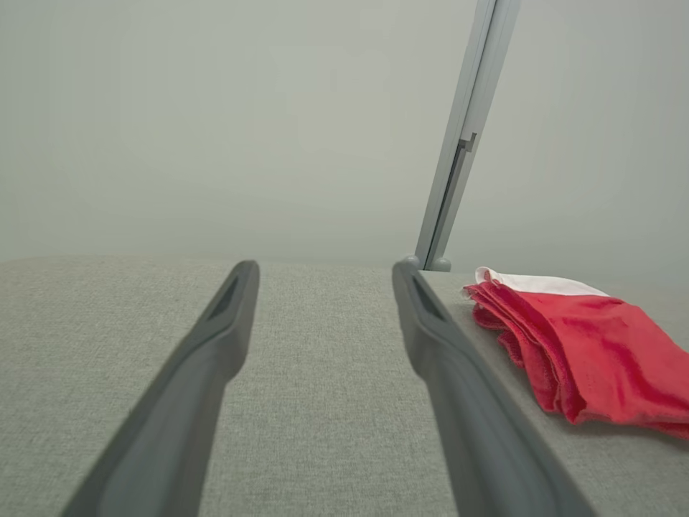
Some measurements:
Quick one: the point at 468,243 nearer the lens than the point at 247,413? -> No.
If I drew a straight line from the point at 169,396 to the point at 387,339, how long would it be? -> Around 10 inches.
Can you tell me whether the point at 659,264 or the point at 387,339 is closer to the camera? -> The point at 387,339.
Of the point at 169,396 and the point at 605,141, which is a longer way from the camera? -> The point at 605,141.
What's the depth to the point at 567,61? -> Around 23 inches.
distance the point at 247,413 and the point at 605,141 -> Around 31 inches.
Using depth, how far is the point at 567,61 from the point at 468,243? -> Around 14 inches.
